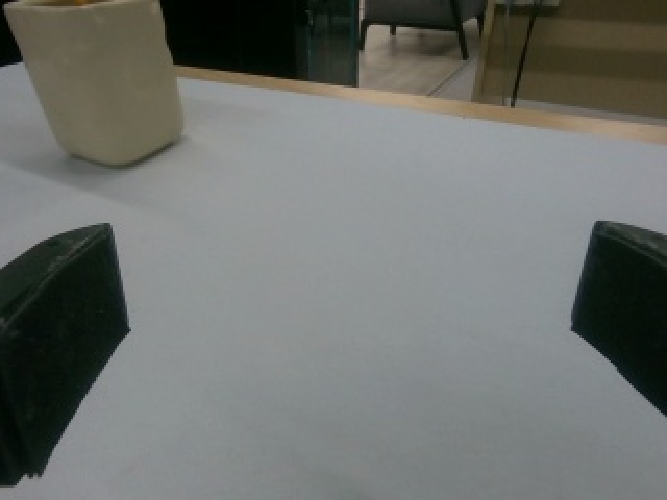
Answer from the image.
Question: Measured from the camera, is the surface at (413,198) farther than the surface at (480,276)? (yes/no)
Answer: Yes.

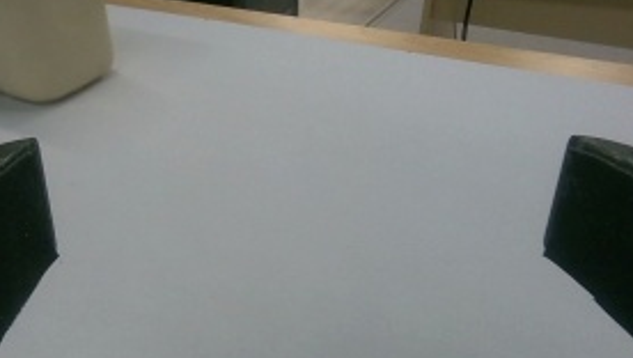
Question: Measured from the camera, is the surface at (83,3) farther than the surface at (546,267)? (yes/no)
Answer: Yes.

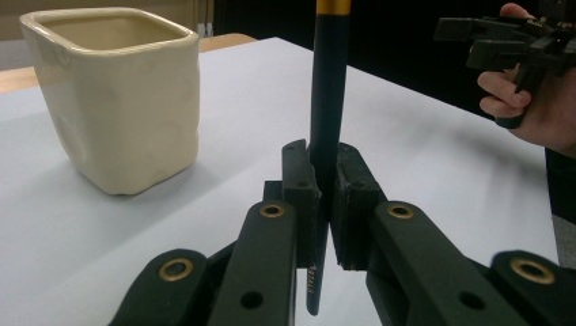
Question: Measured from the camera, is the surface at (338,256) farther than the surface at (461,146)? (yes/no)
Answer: No.

